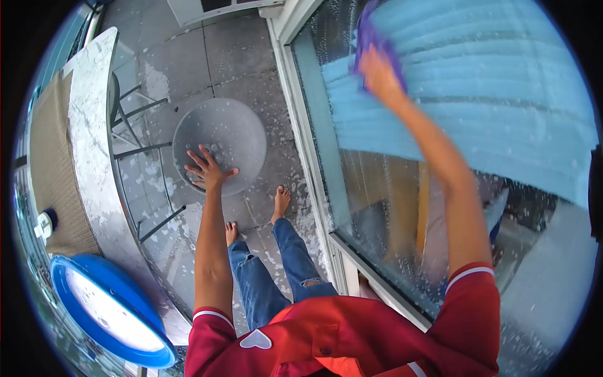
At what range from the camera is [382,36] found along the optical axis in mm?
303

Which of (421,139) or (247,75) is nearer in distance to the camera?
(421,139)

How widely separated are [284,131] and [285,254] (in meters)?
0.603

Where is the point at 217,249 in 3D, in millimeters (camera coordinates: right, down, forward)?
(-160, 98, 297)

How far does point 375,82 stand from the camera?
0.372 metres

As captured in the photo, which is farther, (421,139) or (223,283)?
(421,139)

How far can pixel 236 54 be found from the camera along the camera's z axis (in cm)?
74.7

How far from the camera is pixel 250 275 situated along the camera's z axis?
0.619 m

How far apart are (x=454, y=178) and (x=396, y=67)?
258mm

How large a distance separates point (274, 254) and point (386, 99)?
104.6 centimetres

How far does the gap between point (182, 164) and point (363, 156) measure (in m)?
0.546

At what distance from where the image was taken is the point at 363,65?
396 millimetres

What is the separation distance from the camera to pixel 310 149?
0.917 m

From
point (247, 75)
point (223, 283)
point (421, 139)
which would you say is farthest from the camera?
point (247, 75)

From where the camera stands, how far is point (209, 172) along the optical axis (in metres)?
0.451

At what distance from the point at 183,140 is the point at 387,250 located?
735 millimetres

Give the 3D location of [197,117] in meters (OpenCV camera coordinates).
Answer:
(-0.306, -0.205, 0.428)

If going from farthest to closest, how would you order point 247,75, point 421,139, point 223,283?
point 247,75, point 421,139, point 223,283

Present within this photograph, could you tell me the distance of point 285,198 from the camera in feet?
3.388

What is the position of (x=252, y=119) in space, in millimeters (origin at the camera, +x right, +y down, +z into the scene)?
(-156, -202, 484)

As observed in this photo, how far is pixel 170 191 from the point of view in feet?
2.613

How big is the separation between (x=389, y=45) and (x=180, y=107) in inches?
35.54
